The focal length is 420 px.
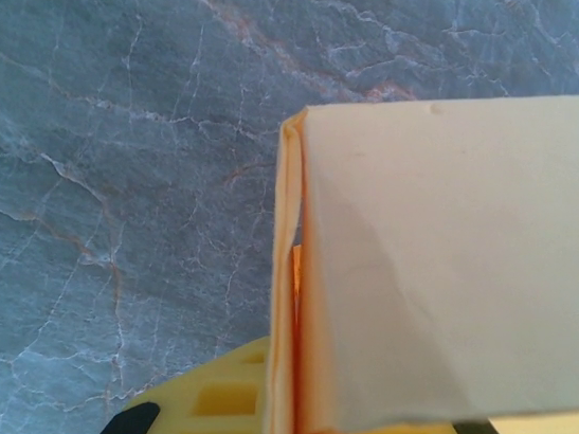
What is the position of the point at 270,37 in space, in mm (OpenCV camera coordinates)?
(-8, -74, 169)

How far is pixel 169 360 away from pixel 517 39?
26.4 centimetres

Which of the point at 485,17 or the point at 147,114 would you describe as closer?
the point at 147,114

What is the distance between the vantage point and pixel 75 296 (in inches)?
5.67

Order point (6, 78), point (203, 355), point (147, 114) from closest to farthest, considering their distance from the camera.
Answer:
point (6, 78)
point (147, 114)
point (203, 355)

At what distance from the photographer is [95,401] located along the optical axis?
0.151 meters

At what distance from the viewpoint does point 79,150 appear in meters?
0.139

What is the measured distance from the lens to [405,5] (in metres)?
0.203

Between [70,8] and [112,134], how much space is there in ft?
0.137

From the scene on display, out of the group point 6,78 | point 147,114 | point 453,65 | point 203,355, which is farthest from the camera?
point 453,65

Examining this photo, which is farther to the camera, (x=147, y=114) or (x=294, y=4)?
(x=294, y=4)

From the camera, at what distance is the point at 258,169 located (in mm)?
173

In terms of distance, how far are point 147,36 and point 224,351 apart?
126 millimetres

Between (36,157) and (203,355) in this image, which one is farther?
(203,355)

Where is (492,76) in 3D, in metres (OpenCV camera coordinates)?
(0.121, -0.083, 0.242)

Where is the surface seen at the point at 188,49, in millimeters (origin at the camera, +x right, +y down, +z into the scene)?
(-37, -63, 153)

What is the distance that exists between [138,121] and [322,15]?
9.3 centimetres

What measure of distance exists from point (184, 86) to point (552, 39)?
252mm

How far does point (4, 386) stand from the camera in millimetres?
136

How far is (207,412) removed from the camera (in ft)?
0.228

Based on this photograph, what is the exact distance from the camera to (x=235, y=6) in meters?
0.160

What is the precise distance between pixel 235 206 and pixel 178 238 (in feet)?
0.085

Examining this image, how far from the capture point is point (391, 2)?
7.80 inches
